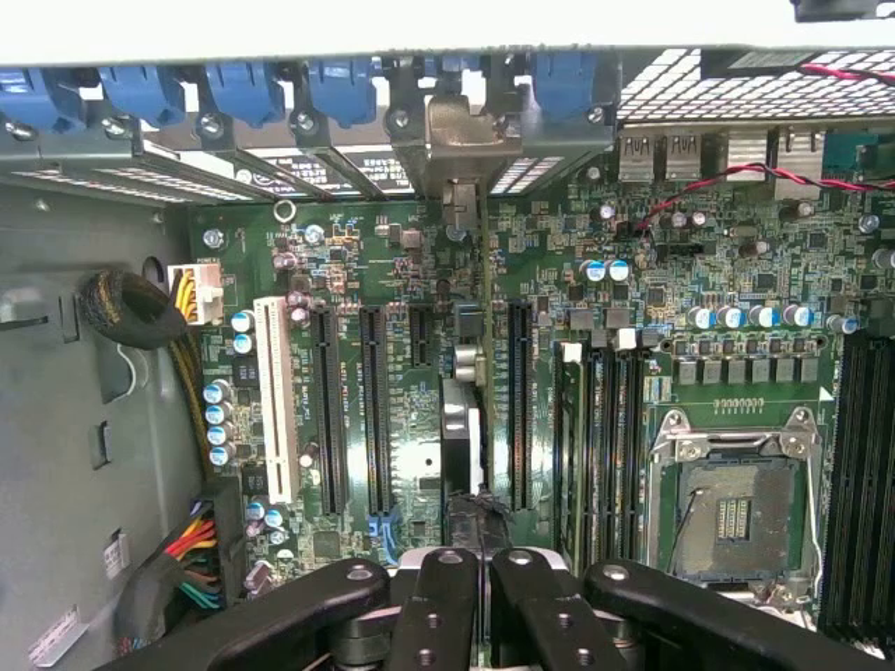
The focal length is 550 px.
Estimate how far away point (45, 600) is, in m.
0.154
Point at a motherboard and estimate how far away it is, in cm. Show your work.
Position in the image: (645, 371)
Edge pixels: (203, 363), (838, 391)
Size in the image = sqrt((838 - 203)**2 + (391 - 363)**2) = 636 px
Real size ~ 27.2 cm
Depth = focal length * real size / size in the image = 550 * 27.2 / 636 = 23.5 cm
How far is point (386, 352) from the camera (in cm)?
23.2
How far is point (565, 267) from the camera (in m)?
0.227
